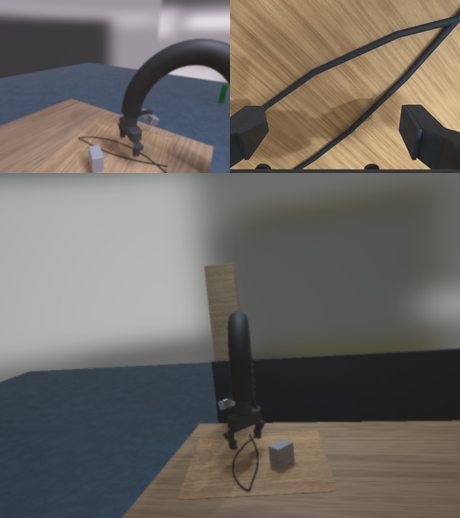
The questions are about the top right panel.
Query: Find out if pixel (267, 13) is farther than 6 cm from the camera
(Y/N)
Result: Y
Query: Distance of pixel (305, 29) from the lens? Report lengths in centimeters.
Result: Close to 11.5 cm.
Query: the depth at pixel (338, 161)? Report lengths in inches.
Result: Depth: 6.3 in.
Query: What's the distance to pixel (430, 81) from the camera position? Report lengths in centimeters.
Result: Its depth is about 12.4 cm.
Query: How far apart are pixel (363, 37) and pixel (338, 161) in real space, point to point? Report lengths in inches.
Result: Somewhere around 4.6 in.
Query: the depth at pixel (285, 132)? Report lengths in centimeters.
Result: Its depth is about 15.0 cm.
